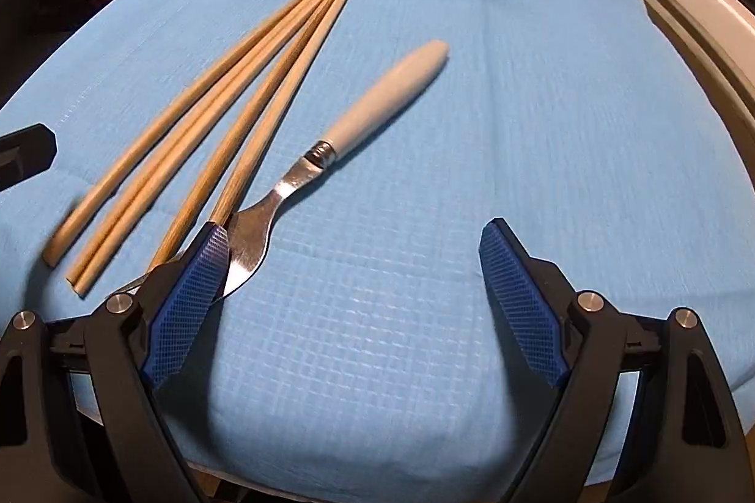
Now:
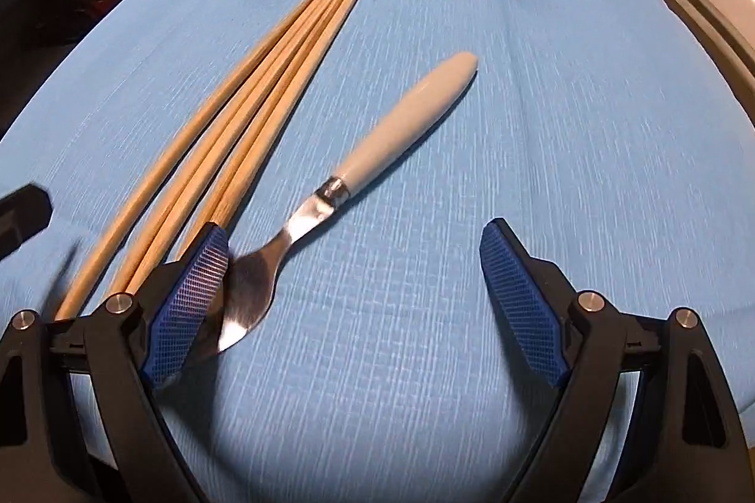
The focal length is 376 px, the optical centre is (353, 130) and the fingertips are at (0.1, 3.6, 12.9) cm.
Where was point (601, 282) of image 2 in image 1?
[559, 254]
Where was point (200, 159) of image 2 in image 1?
[192, 123]
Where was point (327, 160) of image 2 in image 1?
[309, 129]
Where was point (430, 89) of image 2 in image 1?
[405, 71]
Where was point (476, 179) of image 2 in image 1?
[444, 151]
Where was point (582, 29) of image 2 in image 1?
[559, 33]
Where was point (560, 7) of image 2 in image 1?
[541, 14]
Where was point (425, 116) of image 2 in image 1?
[399, 94]
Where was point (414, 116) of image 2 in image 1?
[390, 94]
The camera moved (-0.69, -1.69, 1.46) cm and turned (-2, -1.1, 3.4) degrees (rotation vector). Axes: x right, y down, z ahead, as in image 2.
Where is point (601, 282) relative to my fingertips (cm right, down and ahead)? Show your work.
Same point in image 1: (559, 254)
Lens distortion: too large to triangulate
Depth ≈ 10.2 cm
Right of the camera ≈ 8.7 cm
Down from the camera ≈ 5.3 cm
Offset = (right, down, depth) - fingertips = (8.7, 5.3, 10.2) - (0.1, 3.6, 12.9) = (8.6, 1.7, -2.7) cm
Between the fingers? no
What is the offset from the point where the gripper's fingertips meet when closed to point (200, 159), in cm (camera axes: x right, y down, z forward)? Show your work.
Same point in image 1: (192, 123)
Lens distortion: small
With the camera's turn undone = (192, 123) rotated by (2, 1.1, -3.4) degrees = (200, 119)
Shift in y = 119 - 159 = -40 px
Pixels from centre = 119 - 130 = -11 px
Depth = (focal length · move down - pixels from centre · move ahead) / shift = (376 · (-1.69) - (-11) · 1.46) / (-40) = (-635.44 - (-16.06)) / (-40) = -619.38 / (-40) = 15.5 cm
Right of the camera ≈ -6.7 cm
Down from the camera ≈ 1.3 cm
Offset = (right, down, depth) - fingertips = (-6.7, 1.3, 15.5) - (0.1, 3.6, 12.9) = (-6.8, -2.3, 2.6) cm
Between the fingers? no
